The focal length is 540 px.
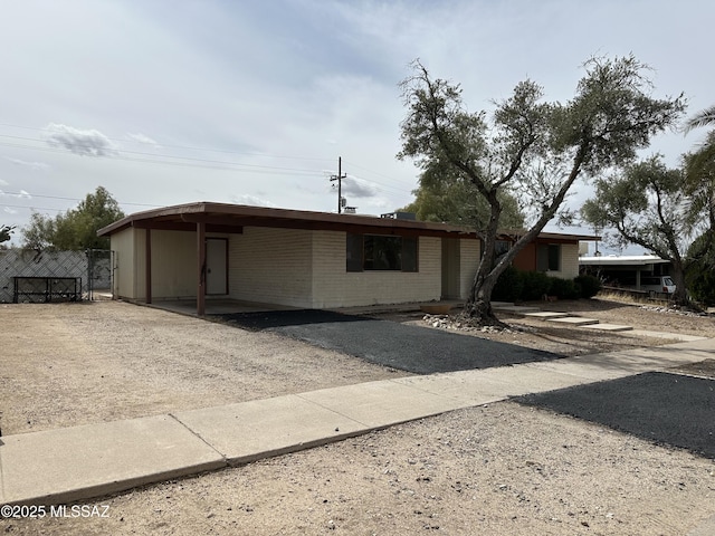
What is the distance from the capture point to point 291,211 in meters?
13.3

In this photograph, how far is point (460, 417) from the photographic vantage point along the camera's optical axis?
5.66 metres

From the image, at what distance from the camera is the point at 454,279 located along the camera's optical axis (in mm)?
19641

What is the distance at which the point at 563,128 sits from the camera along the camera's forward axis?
12.0 meters

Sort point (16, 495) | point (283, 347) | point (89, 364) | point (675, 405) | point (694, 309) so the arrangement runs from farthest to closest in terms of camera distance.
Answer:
1. point (694, 309)
2. point (283, 347)
3. point (89, 364)
4. point (675, 405)
5. point (16, 495)

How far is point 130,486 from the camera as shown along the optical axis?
3.69m

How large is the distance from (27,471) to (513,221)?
17.1 meters

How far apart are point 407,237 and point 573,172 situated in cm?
603

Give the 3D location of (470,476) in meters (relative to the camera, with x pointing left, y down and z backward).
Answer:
(-0.87, 1.60, -4.11)

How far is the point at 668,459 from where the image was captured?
15.1 ft

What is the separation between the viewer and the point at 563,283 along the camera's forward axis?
21.6m

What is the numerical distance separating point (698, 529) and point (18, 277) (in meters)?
19.8

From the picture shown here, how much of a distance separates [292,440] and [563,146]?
10318mm

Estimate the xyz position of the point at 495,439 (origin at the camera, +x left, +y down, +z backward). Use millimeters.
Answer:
(-1285, 1597, -4988)

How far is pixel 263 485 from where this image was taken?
151 inches

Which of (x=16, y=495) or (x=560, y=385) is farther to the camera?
(x=560, y=385)

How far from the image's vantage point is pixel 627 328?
47.0ft

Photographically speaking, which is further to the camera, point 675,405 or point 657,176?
point 657,176

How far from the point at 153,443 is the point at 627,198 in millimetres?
20766

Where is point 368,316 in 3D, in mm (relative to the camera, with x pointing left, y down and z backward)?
(-286, 1308, -14422)

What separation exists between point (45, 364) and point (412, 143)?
924 cm

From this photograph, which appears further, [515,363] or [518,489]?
[515,363]

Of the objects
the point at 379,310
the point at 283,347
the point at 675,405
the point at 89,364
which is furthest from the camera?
the point at 379,310
